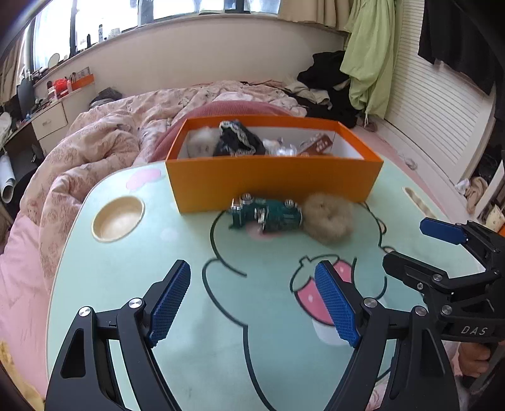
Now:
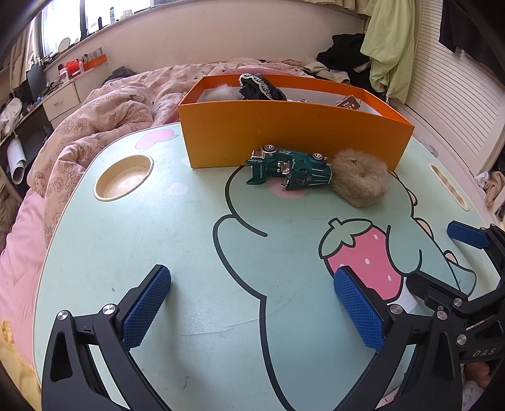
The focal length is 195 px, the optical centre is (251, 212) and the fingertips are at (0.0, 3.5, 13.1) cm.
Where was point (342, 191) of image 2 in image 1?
[312, 232]
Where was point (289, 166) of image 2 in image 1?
[264, 214]
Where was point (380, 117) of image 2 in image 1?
[350, 158]
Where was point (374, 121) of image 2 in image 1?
[343, 164]
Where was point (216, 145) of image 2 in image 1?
[200, 195]
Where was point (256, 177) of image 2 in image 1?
[236, 223]
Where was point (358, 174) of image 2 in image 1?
[325, 217]
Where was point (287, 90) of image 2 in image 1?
[264, 129]
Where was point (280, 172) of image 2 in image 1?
[256, 219]
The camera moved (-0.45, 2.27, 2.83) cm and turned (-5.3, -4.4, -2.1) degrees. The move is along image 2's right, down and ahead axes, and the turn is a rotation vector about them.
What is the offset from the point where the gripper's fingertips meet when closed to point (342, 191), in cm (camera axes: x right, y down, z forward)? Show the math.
Same point in image 1: (312, 232)
Lens distortion: too large to triangulate
Estimated depth ~ 15.1 cm
Right of the camera ~ 7.7 cm
Down from the camera ~ -1.7 cm
Offset = (right, down, depth) - fingertips = (7.7, -1.7, 15.1) - (0.0, 3.5, 13.1) = (7.7, -5.2, 2.0) cm
Would closing now pinch that exact spot? no
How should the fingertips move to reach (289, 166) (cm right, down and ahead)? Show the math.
Same point in image 1: (264, 214)
Lens distortion: small
With the camera's turn undone = (264, 214) rotated by (5.3, 4.4, 2.1) degrees = (279, 197)
Shift in y = 197 - 166 = 31 px
Pixels from centre = 197 - 212 = -15 px
Depth = (focal length * move down - pixels from centre * move ahead) / shift = (195 * 2.27 - (-15) * 2.83) / 31 = (442.65 - (-42.45)) / 31 = 485.1 / 31 = 15.6 cm
Right of the camera ~ 3.2 cm
Down from the camera ~ -3.8 cm
Offset = (right, down, depth) - fingertips = (3.2, -3.8, 15.6) - (0.0, 3.5, 13.1) = (3.2, -7.3, 2.5) cm
Would closing now pinch that exact spot? no
